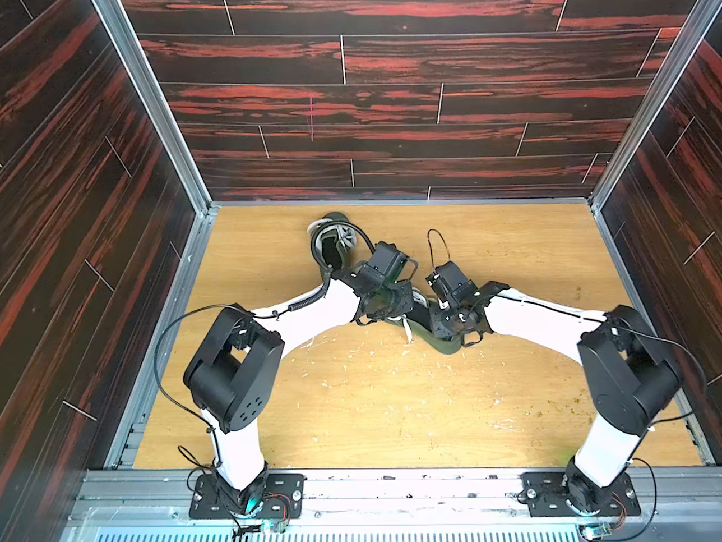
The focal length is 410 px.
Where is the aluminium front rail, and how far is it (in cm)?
(490, 495), 76.5 cm
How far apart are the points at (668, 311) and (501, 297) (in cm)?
58.8
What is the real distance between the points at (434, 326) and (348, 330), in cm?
22.8
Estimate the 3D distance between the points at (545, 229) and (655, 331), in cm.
36.3
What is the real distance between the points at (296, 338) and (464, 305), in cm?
29.2
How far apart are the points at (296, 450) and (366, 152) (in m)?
0.73
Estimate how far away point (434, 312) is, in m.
0.85
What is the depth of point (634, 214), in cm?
108.1
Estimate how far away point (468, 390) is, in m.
0.88
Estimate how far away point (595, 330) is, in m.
0.51
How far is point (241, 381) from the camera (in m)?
0.47
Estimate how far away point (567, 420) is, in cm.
83.8
